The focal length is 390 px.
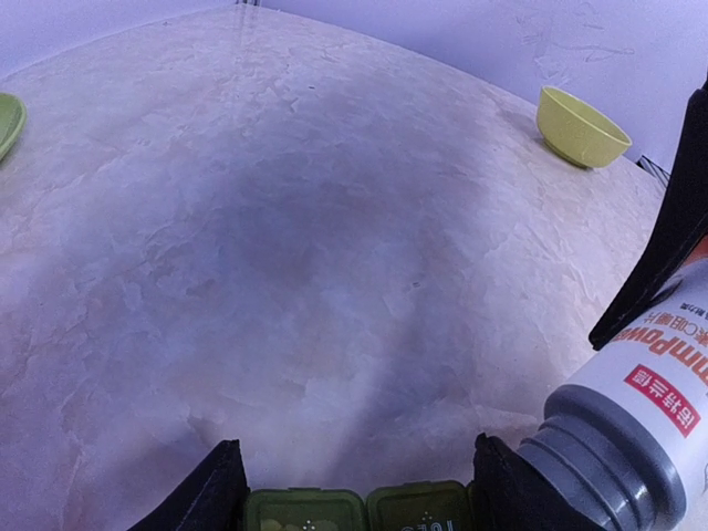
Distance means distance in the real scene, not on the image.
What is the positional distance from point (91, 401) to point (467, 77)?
0.524m

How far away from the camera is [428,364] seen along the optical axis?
14.5 cm

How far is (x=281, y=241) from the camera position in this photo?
170mm

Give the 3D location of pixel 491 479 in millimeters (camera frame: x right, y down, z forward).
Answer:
(33, 51, 80)

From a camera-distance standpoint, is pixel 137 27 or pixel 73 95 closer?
pixel 73 95

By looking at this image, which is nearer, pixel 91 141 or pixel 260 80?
pixel 91 141

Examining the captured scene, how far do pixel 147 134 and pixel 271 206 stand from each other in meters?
0.100

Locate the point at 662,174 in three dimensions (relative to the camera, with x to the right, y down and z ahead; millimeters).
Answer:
(511, -153, 499)

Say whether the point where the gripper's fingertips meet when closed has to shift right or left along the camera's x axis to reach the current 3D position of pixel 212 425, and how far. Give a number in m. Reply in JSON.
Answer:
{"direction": "left", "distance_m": 0.045}

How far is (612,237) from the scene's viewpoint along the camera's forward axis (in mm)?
267

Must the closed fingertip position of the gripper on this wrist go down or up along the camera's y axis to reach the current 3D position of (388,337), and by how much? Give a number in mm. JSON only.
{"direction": "up", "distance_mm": 23}

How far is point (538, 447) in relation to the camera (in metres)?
0.076

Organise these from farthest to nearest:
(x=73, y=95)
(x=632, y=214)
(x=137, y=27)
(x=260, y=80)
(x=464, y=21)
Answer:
(x=464, y=21) > (x=137, y=27) > (x=632, y=214) > (x=260, y=80) > (x=73, y=95)

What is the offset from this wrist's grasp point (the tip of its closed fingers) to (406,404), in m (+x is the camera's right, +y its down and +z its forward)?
(0.017, -0.002, 0.037)

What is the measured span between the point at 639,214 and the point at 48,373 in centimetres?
46.6

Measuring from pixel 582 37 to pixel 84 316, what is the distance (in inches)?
26.12

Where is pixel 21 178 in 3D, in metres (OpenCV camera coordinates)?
(-0.180, -0.047, 0.153)

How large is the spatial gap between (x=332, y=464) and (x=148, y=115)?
0.231 meters

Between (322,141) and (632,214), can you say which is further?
(632,214)

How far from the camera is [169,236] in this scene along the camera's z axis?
15.6 cm

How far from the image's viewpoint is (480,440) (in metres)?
0.093

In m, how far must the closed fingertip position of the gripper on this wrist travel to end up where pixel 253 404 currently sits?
0.041

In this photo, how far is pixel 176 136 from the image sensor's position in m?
0.208

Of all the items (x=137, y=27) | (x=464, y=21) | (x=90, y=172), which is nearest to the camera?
(x=90, y=172)

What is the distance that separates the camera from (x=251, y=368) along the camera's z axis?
12.6cm

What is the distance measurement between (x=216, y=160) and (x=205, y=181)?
0.069ft

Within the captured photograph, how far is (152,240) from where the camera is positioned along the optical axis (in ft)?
0.495
